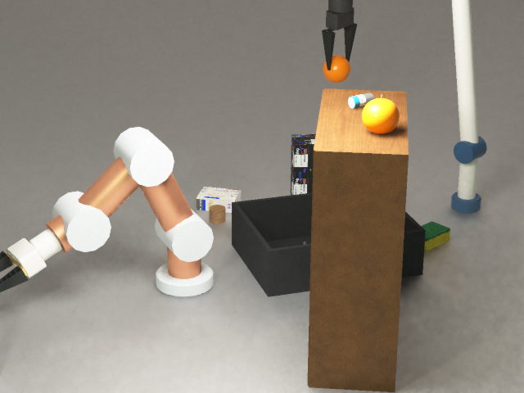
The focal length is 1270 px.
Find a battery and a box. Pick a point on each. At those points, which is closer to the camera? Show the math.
Battery: pixel (359, 100), depth ≈ 264.8 cm
Box: pixel (217, 198), depth ≈ 344.7 cm
Compare the depths: 264.8 < 344.7
Closer: battery
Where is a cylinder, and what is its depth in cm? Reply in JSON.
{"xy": [217, 214], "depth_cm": 337.4}
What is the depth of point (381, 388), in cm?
262.1
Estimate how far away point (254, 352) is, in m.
2.767
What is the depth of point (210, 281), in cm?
302.9
